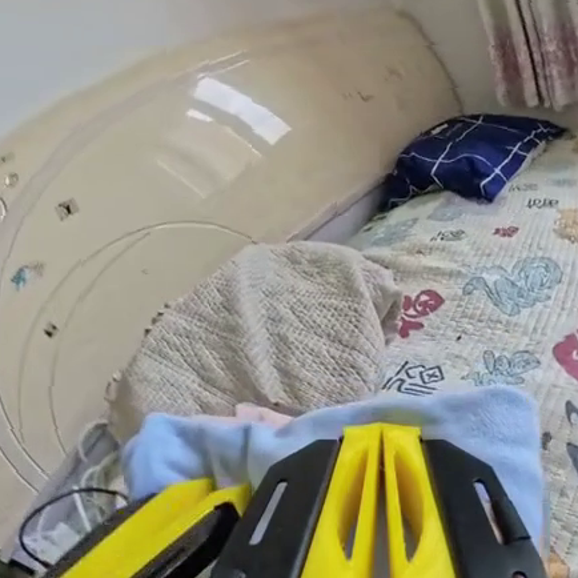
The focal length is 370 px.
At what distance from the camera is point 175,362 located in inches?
22.66

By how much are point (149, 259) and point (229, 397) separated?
19.70 inches

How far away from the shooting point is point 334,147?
1.249 m

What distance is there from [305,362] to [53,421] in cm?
59.8

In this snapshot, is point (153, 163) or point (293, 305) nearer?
point (293, 305)

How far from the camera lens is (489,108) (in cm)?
156.7

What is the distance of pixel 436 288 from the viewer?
0.673m

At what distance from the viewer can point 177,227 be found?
37.30 inches

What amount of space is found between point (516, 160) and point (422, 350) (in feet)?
3.003

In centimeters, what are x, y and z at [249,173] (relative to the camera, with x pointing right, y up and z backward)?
(-11.3, 32.1, -107.4)

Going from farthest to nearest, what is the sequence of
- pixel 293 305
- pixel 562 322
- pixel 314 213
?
1. pixel 314 213
2. pixel 293 305
3. pixel 562 322

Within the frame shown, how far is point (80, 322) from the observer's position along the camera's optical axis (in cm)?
79.5

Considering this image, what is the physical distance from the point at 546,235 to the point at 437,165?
1.662ft

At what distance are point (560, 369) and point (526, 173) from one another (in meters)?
0.896

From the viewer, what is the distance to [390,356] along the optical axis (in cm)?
57.9

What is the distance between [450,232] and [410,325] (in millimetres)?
356

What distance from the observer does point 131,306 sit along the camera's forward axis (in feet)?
2.821

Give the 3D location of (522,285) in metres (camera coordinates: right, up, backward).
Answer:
(0.392, 0.031, -0.578)

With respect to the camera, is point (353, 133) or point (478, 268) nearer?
point (478, 268)

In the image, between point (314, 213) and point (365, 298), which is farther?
point (314, 213)

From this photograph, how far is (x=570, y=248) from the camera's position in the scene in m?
0.619

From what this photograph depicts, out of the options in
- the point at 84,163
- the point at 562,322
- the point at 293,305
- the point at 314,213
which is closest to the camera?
the point at 562,322

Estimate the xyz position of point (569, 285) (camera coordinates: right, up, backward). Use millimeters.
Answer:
(456, 42, -530)
